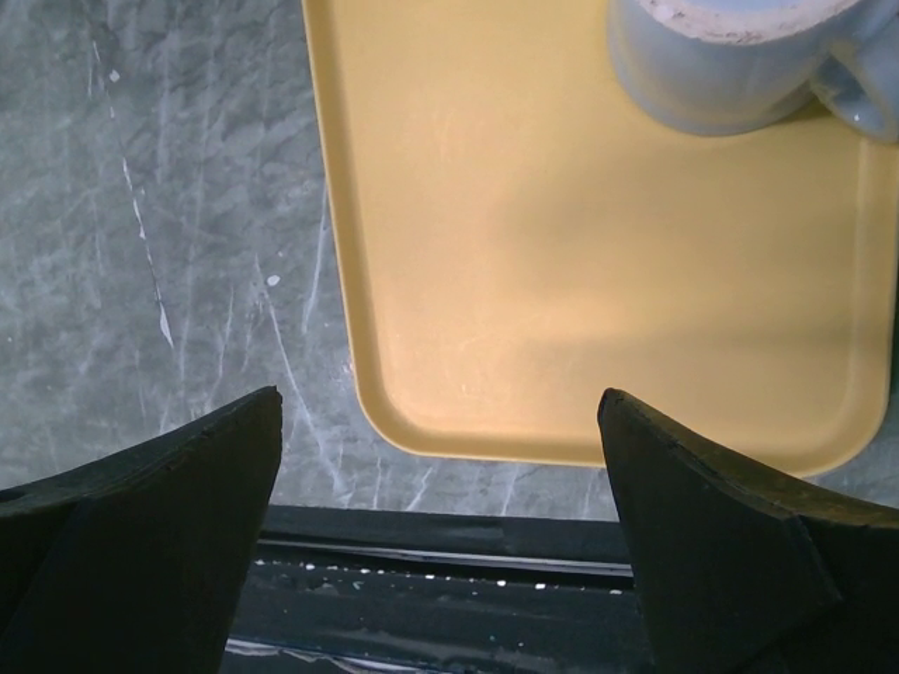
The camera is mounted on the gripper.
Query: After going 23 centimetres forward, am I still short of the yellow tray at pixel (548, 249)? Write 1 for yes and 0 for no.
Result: 0
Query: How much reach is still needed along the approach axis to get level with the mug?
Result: about 5.6 centimetres
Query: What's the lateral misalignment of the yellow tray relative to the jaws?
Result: right 4.2 centimetres
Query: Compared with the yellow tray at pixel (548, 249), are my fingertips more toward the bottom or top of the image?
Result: bottom
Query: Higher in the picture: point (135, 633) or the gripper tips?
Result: the gripper tips
